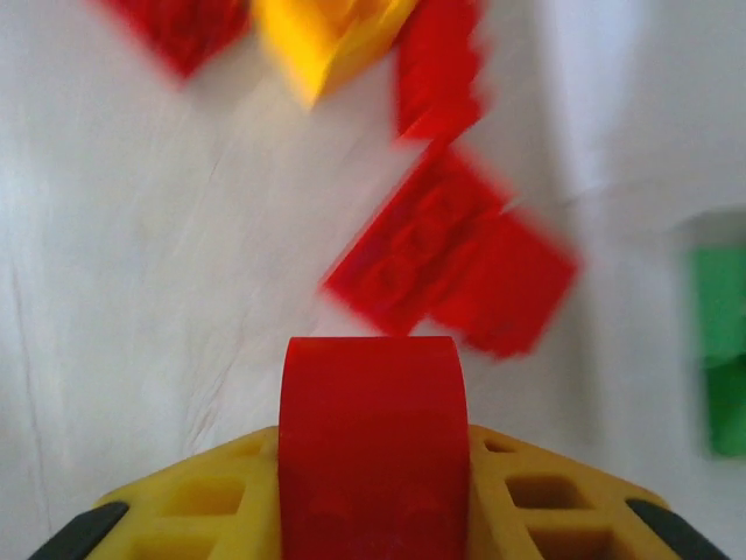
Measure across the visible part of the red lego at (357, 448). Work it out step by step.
True size ≈ 2.8 cm
Edge pixels: (279, 448), (467, 448)
Size in the image = 467 − 279 = 188 px
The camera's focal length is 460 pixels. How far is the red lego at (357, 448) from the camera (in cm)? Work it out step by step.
Depth = focal length × true size / size in the image = 460 × 2.8 / 188 = 6.9 cm
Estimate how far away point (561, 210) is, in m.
0.182
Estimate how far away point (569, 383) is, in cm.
18.5
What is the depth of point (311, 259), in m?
0.161
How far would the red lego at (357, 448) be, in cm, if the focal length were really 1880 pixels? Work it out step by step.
Depth = focal length × true size / size in the image = 1880 × 2.8 / 188 = 28.0 cm
